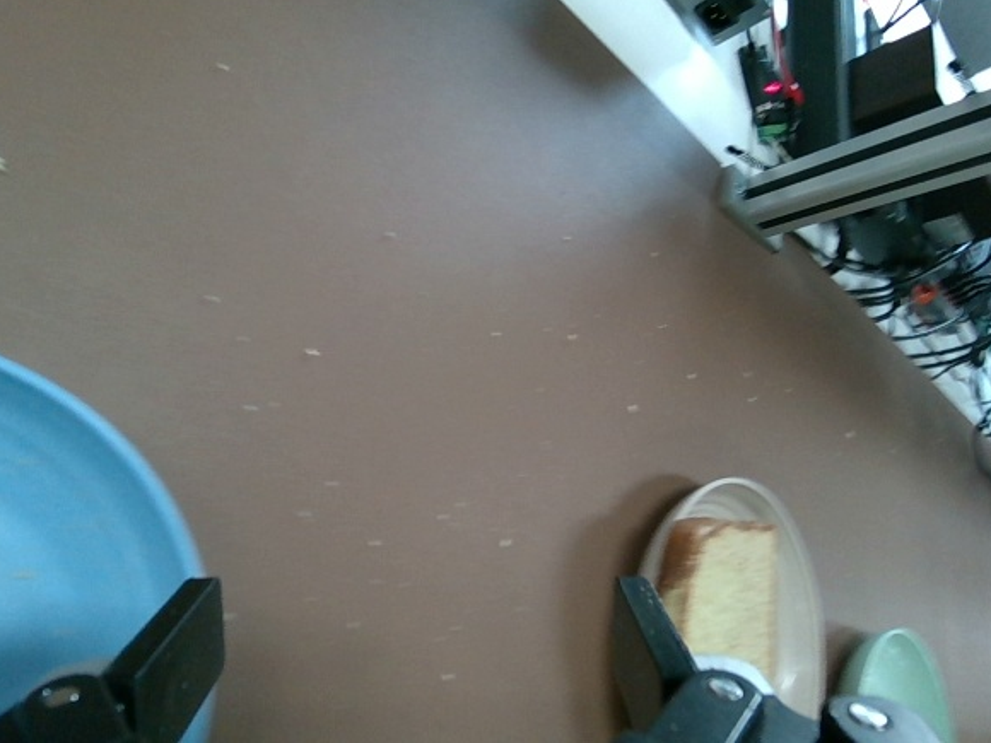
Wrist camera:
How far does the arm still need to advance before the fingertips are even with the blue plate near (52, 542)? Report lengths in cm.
2.6 cm.
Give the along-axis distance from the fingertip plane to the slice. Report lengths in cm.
18.4 cm.
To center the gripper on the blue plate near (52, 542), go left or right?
Left.
